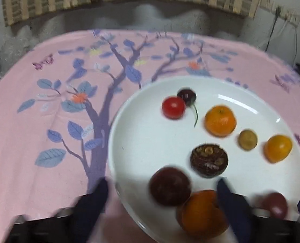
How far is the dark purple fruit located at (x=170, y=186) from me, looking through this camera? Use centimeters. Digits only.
12.5
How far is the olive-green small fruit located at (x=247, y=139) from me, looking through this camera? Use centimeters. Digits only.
18.1
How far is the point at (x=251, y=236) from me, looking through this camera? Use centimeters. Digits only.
5.2
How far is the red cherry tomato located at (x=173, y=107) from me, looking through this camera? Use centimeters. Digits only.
20.8
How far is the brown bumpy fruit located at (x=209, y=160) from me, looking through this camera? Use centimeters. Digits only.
15.8
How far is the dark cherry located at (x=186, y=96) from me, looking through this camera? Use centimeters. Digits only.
22.5
